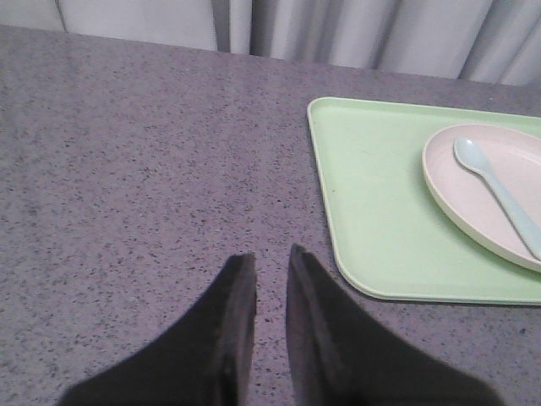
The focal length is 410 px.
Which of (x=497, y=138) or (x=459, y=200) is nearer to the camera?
(x=459, y=200)

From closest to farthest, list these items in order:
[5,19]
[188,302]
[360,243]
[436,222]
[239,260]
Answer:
[239,260] → [188,302] → [360,243] → [436,222] → [5,19]

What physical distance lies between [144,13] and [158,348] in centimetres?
54.3

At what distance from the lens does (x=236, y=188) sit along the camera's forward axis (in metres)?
0.383

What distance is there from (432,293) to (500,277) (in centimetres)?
6.8

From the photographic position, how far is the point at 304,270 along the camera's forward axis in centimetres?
10.4

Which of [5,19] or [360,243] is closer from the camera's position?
[360,243]

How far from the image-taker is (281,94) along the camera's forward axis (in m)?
0.512

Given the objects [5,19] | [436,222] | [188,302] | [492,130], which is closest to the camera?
[188,302]

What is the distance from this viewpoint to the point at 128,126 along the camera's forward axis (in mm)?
425

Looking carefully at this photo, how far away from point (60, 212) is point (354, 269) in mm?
240

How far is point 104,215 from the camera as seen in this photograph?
339 mm

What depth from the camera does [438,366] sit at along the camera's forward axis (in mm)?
65

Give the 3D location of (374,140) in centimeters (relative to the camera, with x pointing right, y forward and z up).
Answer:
(11.6, 46.4, 4.8)

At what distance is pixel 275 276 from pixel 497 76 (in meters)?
0.499

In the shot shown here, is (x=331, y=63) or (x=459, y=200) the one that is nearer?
(x=459, y=200)

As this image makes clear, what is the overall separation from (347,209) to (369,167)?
0.071 meters

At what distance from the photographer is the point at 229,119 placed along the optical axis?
459 millimetres

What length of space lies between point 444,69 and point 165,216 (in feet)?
1.524

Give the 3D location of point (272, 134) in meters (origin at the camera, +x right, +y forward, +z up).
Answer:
(0.001, 0.450, 0.054)

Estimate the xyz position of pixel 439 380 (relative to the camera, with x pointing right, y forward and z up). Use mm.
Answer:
(24, 61, -28)

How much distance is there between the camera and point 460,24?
556mm

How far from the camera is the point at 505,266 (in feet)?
1.165
